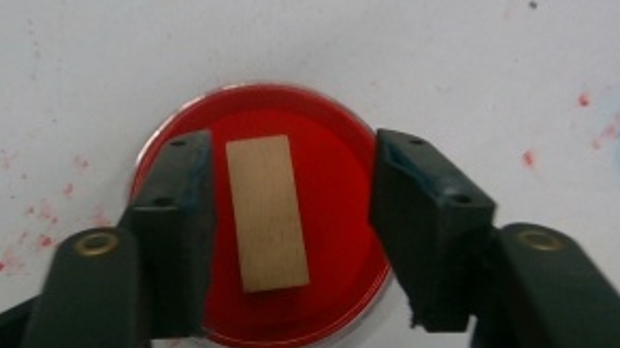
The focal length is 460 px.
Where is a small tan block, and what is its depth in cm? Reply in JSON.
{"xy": [265, 212], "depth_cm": 10.8}
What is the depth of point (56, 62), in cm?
15.3
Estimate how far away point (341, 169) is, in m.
0.13
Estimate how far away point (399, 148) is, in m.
0.10
